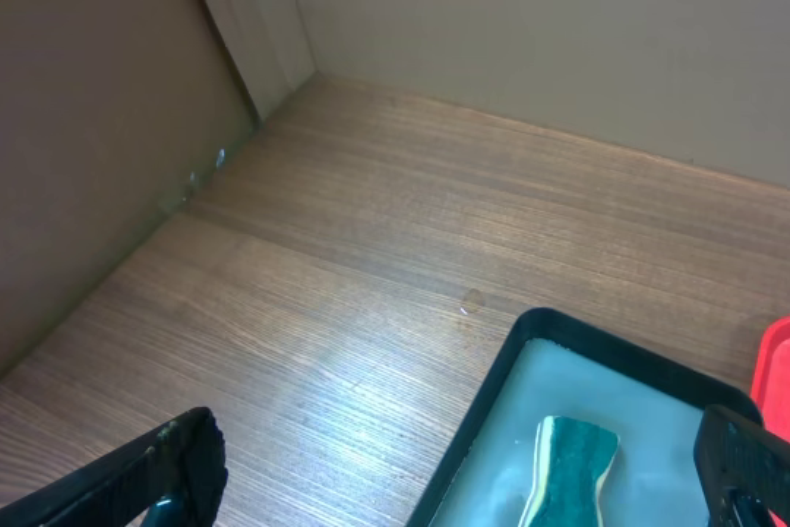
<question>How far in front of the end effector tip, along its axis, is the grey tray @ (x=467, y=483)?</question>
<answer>173 millimetres</answer>
